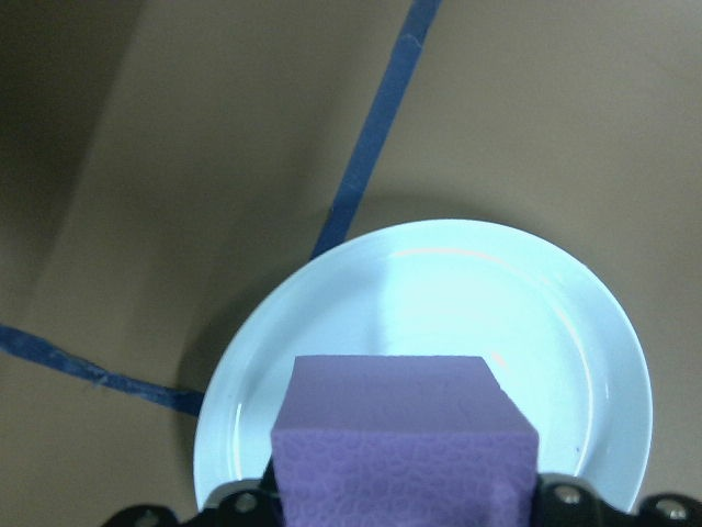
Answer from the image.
How far away from the viewer does the pale blue round plate at pixel <570, 328> sit? -> ~8.8 inches
What is the distance between the camera and pixel <117, 392>? -> ~8.0 inches
How far is pixel <117, 392> located from the pale blue round plate at pixel <570, 328>? -> ~7.6 inches
Given 20 inches, is pixel <170, 230> nearer the camera than that? -> Yes
What distance is pixel <14, 388> from the camera at? -> ~7.7 inches
Camera-to-pixel <81, 380> range? -> ~7.9 inches
How far is pixel <111, 85> from where the picture was taken? -> ~7.3 inches
depth from camera for pixel <65, 427> -> ~7.9 inches
